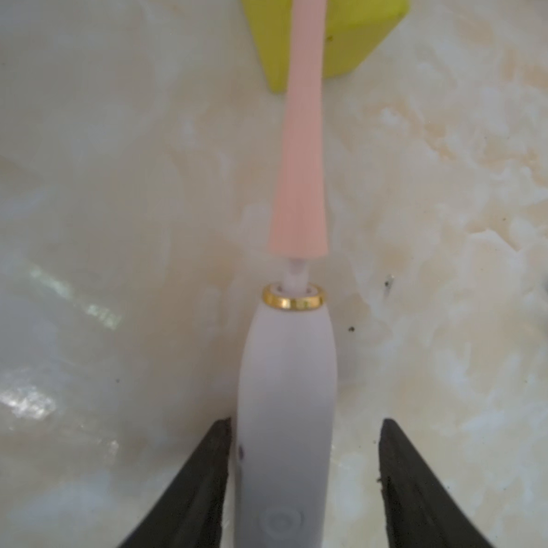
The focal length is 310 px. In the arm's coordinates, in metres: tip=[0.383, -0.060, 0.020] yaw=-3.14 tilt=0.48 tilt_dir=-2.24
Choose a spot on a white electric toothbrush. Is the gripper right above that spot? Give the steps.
White electric toothbrush: pixel (278, 516)
Going straight down, the gripper lands at: (307, 439)
Error right in the image ≈ -0.013 m
Error up in the image ≈ -0.005 m
Image right, in the arm's axes = (cos(yaw), sin(yaw)) = (cos(-3.14), sin(-3.14)) = (-1.000, -0.002)
Image up, in the arm's axes = (-sin(yaw), cos(yaw)) = (0.002, -1.000)
Move = error right × image right + error up × image up = -0.013 × (-1.000, -0.002) + (-0.005) × (0.002, -1.000) = (0.013, 0.005) m
New position = tip + move = (0.383, -0.060) + (0.013, 0.005) = (0.396, -0.055) m
Length of the move = √(0.013² + 0.005²) = 0.014 m
Lined up (within 0.02 m)? 0.014 < 0.02, so yes
